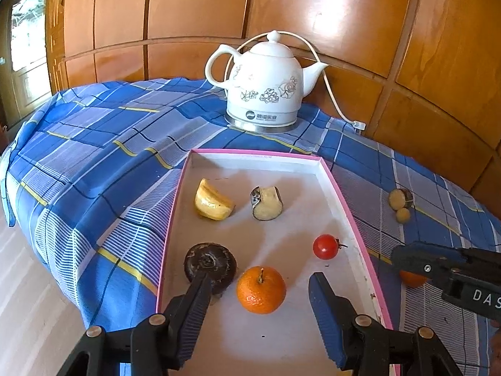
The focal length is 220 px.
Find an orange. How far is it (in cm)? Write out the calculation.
Position in the image: (261, 288)
Opposite edges: (236, 290), (285, 290)
Apparent span = 285 − 236 = 49 px
Real span ≈ 3.8 cm
Depth = focal length × real span / apparent span = 220 × 3.8 / 49 = 17.1 cm
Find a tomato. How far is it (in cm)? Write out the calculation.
Position in the image: (326, 246)
Opposite edges: (315, 255), (336, 238)
Apparent span = √((336 − 315)² + (255 − 238)²) = 27 px
Real span ≈ 2.7 cm
Depth = focal length × real span / apparent span = 220 × 2.7 / 27 = 22.0 cm
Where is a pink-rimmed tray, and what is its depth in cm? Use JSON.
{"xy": [255, 371], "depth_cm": 14.5}
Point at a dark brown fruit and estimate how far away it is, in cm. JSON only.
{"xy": [213, 260], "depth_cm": 18.2}
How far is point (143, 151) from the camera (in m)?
0.29
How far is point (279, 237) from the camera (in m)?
0.24
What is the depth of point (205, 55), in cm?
52.1
